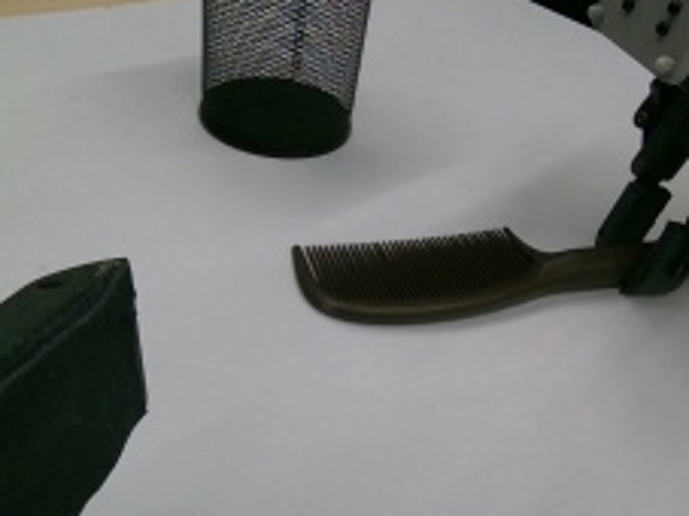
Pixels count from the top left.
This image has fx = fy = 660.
the dark comb at 420,277 depth from viewpoint	27.7 cm
distance camera to point 475,347	25.8 cm
nearer the camera, point 213,16 or point 532,125	Point 213,16
distance camera to point 356,150	36.7 cm
